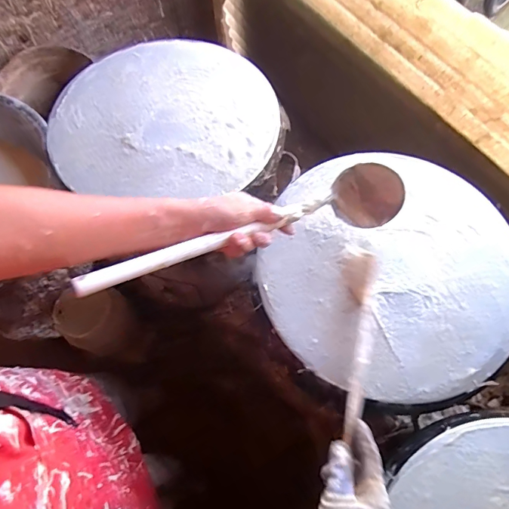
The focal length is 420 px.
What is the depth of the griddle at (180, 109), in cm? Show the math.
Edges: (47, 123), (283, 123)
Real span ≈ 39.5 cm
Span in the image = 283 - 47 = 236 px
Depth = focal length · real span / span in the image = 420 · 39.5 / 236 = 70.3 cm
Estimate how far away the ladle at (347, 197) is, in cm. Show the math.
Edges: (76, 296), (393, 169)
Real span ≈ 39.7 cm
Span in the image = √((393 - 76)² + (296 - 169)²) = 341 px
Depth = focal length · real span / span in the image = 420 · 39.7 / 341 = 48.9 cm
